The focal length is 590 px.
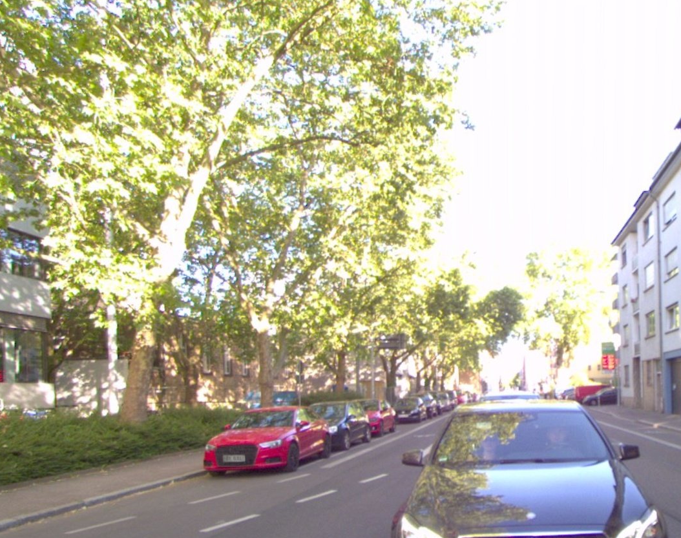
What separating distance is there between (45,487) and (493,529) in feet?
36.9

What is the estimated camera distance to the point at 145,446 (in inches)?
605

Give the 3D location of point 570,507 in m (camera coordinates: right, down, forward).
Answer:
(1.50, 1.55, 3.46)

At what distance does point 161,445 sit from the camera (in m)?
15.7

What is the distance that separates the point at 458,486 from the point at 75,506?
27.1 feet

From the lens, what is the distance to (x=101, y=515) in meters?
9.98

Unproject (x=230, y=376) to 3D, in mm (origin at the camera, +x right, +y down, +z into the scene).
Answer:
(-8966, 9648, 54936)

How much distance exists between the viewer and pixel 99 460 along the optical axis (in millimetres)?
13652

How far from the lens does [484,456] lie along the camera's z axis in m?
5.20

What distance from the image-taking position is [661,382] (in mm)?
28286

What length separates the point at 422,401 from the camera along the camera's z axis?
32.5 meters

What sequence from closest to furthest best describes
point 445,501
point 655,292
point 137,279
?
1. point 445,501
2. point 137,279
3. point 655,292

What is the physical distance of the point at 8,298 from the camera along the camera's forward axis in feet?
99.9

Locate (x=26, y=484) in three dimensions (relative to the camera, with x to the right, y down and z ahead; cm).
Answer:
(-550, 403, 1199)

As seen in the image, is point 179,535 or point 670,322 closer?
point 179,535

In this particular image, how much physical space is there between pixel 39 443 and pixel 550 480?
37.7 ft

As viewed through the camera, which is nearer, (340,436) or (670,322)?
(340,436)

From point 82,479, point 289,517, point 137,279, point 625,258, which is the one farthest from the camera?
point 625,258

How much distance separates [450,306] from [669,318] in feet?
44.4

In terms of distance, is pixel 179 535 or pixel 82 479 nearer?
pixel 179 535

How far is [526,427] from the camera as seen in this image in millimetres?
4849

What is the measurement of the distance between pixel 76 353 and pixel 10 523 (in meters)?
40.2

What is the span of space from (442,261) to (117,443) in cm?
2097
